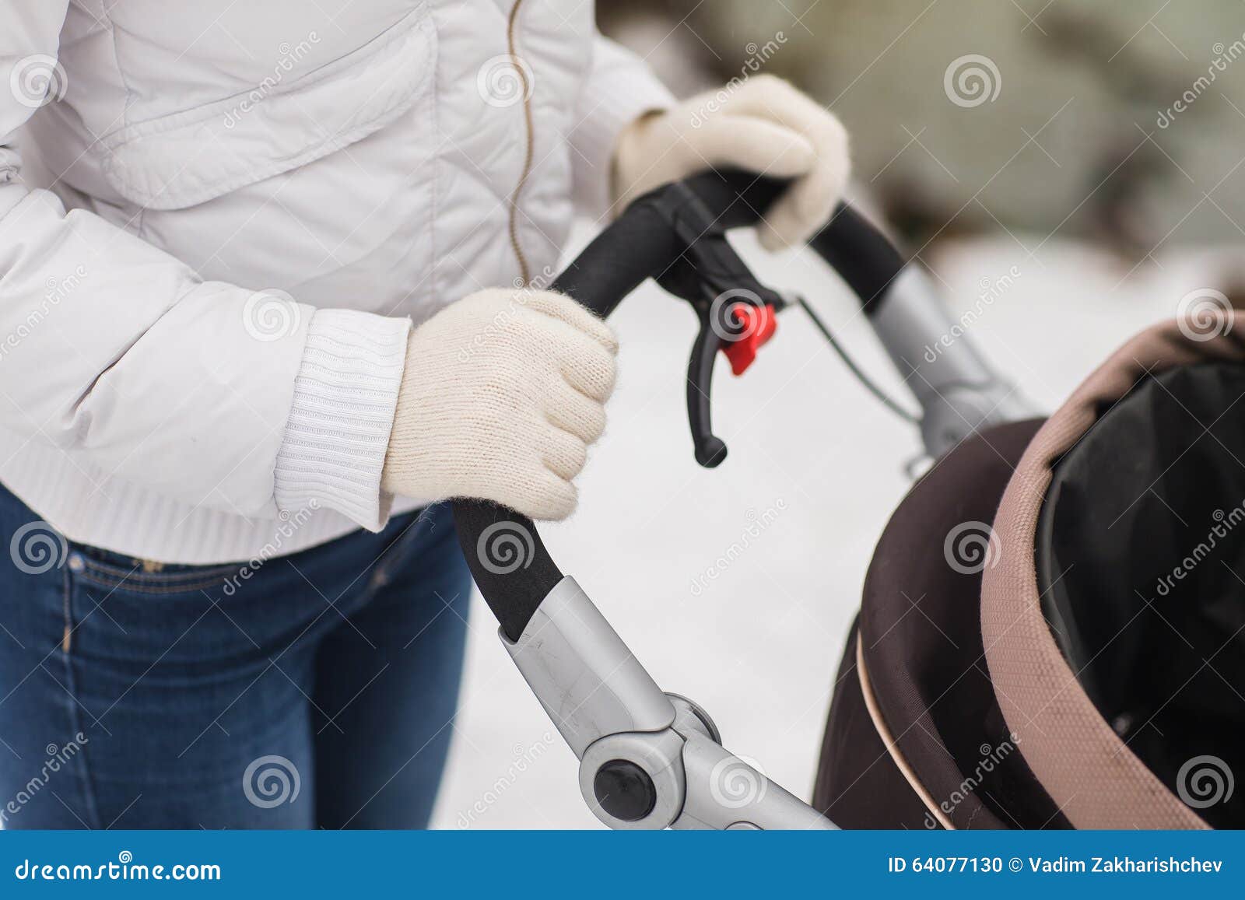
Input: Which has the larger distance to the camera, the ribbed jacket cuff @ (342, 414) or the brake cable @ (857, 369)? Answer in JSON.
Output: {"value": "brake cable"}
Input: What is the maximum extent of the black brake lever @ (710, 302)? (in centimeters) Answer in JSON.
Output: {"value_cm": 14.1}
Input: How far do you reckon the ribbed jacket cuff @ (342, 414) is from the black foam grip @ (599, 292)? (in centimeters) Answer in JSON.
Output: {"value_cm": 13.9}
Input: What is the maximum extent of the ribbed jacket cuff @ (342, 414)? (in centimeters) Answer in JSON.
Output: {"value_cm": 9.0}
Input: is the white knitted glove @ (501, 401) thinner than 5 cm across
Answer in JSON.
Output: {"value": false}
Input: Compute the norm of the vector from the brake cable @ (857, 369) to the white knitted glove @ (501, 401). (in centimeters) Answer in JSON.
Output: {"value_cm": 33.0}
